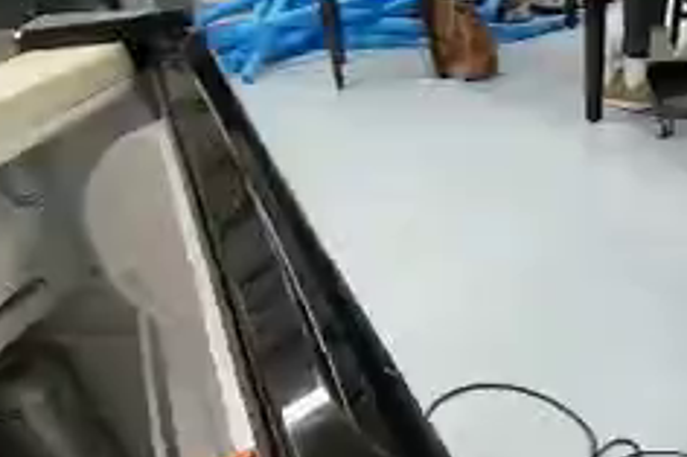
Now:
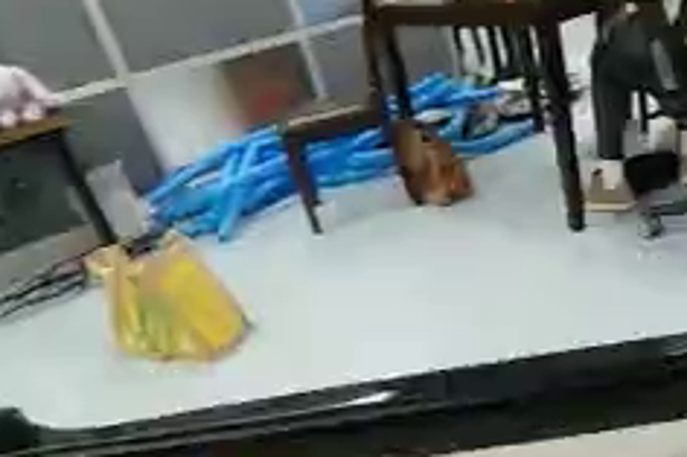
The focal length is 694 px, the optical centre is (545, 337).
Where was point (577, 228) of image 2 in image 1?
[594, 120]
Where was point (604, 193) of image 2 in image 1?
[624, 91]
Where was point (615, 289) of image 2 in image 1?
[618, 182]
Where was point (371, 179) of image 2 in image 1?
[399, 45]
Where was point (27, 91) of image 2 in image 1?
out of view
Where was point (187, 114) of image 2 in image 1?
out of view
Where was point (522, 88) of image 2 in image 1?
out of view
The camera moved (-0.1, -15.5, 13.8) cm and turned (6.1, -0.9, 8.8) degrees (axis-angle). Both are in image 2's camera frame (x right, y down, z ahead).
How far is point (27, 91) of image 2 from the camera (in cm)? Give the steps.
Match in image 1: out of view, so can't triangulate
Depth ≈ 248.3 cm
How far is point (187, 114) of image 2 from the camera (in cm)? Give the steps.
Match in image 1: out of view, so can't triangulate
Depth ≈ 325.3 cm
